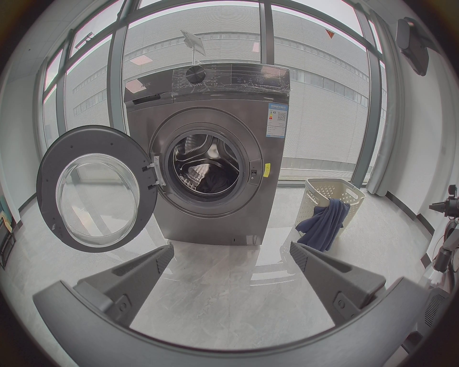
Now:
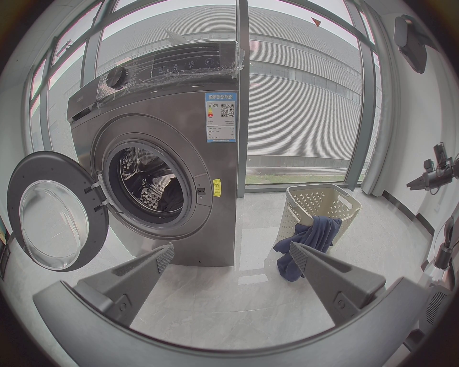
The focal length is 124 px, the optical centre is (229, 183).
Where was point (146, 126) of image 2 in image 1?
[219, 118]
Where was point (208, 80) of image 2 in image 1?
[271, 94]
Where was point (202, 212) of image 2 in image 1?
[250, 190]
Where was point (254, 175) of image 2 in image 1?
hidden
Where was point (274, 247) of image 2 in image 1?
[296, 227]
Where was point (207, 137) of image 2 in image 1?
[266, 133]
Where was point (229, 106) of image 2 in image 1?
[282, 114]
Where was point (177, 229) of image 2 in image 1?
[223, 207]
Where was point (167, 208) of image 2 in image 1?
[211, 190]
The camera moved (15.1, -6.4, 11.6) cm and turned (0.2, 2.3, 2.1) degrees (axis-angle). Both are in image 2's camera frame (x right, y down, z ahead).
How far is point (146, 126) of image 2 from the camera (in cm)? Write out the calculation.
In image 1: (219, 118)
Lens distortion: too large to triangulate
Depth ≈ 25.7 cm
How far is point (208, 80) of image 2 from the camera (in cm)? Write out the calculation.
In image 1: (271, 94)
Lens distortion: too large to triangulate
Depth ≈ 21.0 cm
